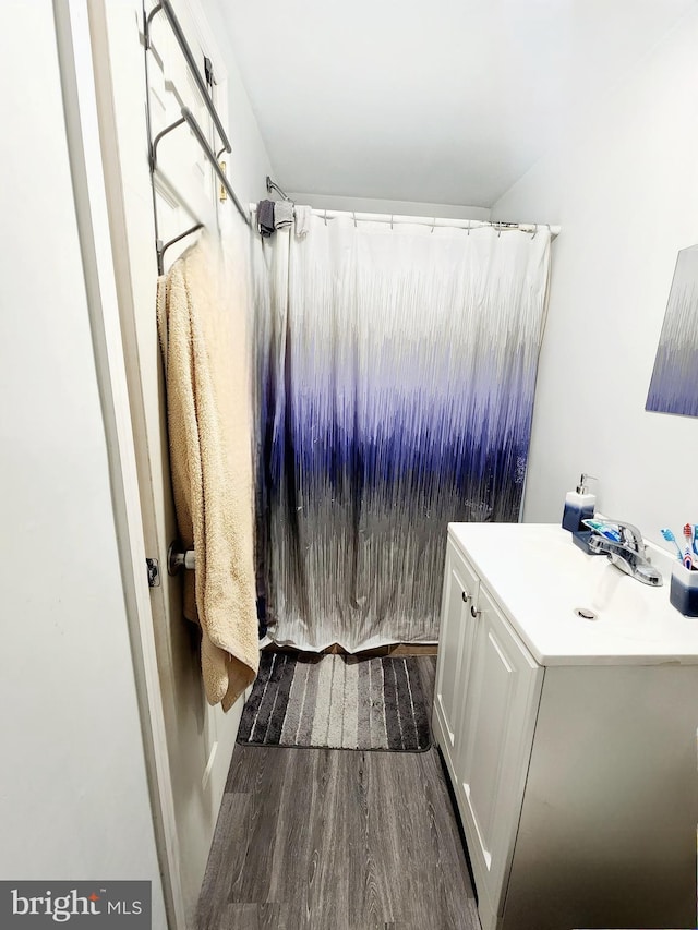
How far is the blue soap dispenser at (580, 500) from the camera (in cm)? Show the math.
Opposite edges: (583, 474), (575, 533)
Real size across the view ≈ 20.4 cm
Size in pixels = √((583 - 575)² + (533 - 474)²) = 60 px
Focal length ≈ 390 px
Depth = focal length · real size / size in pixels = 390 · 20.4 / 60 = 132.6 cm
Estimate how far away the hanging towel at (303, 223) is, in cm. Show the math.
Opposite edges: (302, 206), (302, 236)
Real size across the view ≈ 12.0 cm
Size in pixels = 236 - 206 = 30 px
Depth = focal length · real size / size in pixels = 390 · 12.0 / 30 = 156.0 cm
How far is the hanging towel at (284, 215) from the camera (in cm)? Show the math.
Opposite edges: (284, 200), (284, 228)
Real size across the view ≈ 10.7 cm
Size in pixels = 228 - 200 = 28 px
Depth = focal length · real size / size in pixels = 390 · 10.7 / 28 = 149.0 cm
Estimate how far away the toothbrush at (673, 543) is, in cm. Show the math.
Opposite edges: (662, 528), (685, 562)
Real size across the view ≈ 10.1 cm
Size in pixels = √((685 - 662)² + (562 - 528)²) = 41 px
Depth = focal length · real size / size in pixels = 390 · 10.1 / 41 = 96.1 cm
